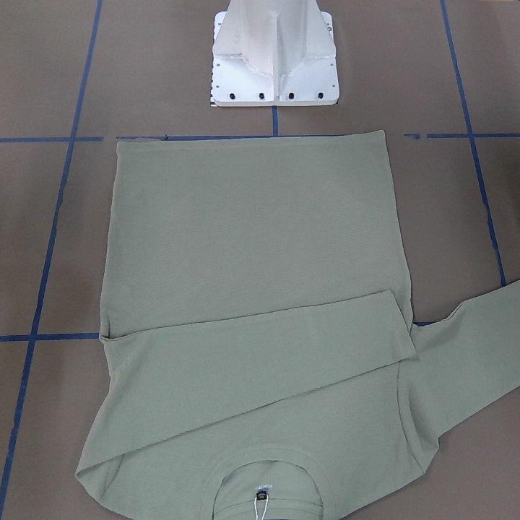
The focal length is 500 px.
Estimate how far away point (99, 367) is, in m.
0.794
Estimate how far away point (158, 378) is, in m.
0.789
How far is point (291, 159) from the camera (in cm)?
97.8
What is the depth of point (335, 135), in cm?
100.8
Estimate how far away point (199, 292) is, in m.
0.852
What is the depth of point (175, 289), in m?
0.853
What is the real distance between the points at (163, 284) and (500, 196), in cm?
65.2
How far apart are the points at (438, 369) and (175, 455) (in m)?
0.432
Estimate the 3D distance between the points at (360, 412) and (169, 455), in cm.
29.6
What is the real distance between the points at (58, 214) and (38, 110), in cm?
25.8
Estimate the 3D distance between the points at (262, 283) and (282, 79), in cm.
44.7
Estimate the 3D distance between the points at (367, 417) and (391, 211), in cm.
37.4
